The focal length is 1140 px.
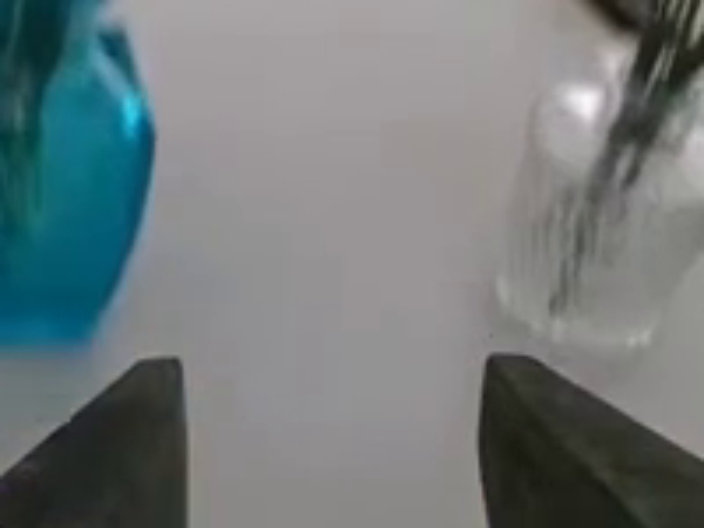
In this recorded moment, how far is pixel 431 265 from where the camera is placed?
0.444 metres

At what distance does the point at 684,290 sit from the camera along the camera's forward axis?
0.461 m

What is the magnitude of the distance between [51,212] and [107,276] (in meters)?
0.035

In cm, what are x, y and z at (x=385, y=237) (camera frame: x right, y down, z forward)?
(1.2, -1.1, 45.3)

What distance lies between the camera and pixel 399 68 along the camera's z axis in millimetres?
566

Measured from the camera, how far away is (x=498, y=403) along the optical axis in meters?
0.102

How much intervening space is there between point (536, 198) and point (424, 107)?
0.450 ft

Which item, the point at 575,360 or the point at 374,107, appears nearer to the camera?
the point at 575,360

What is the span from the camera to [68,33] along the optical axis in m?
0.316

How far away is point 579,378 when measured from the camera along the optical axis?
0.408 m

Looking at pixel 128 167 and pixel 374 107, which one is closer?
pixel 128 167

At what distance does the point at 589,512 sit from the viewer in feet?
0.270

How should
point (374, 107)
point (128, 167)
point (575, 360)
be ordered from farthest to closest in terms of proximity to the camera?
1. point (374, 107)
2. point (575, 360)
3. point (128, 167)

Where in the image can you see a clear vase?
(614, 212)

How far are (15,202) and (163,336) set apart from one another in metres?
0.081

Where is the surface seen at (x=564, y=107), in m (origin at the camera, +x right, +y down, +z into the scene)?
(0.074, -0.056, 0.410)

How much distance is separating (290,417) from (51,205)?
10.2cm

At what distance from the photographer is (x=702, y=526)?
0.244ft
